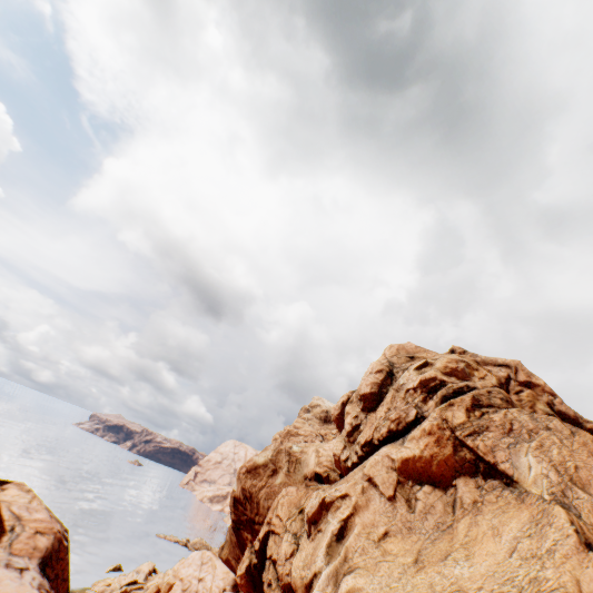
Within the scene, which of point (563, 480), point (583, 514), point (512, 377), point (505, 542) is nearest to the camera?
point (505, 542)

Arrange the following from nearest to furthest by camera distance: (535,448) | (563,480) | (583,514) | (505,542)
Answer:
(505,542) < (583,514) < (563,480) < (535,448)

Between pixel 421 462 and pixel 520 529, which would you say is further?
pixel 421 462

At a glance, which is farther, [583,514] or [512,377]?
[512,377]

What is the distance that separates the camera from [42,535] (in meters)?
21.6

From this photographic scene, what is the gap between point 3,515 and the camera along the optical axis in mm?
21529

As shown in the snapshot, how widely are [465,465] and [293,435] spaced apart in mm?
63116

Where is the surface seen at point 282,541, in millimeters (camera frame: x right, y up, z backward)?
(-811, -14915, -20497)

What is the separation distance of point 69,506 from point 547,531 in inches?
3751

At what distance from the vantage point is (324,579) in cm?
1555

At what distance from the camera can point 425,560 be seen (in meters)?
16.0

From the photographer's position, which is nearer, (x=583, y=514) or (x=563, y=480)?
(x=583, y=514)

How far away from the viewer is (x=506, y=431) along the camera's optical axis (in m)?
21.0

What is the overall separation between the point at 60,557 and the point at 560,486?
2990 cm

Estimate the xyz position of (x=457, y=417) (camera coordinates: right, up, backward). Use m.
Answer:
(10.14, -7.80, -21.43)

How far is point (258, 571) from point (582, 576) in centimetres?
1850

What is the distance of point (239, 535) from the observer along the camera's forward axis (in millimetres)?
35712

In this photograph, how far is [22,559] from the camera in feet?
64.2

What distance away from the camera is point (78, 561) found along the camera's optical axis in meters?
54.9

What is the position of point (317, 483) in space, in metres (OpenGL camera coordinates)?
(1.73, -14.89, -26.86)

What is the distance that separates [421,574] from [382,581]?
1823 mm

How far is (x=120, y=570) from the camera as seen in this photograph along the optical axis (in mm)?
56765

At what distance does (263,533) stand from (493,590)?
581 inches
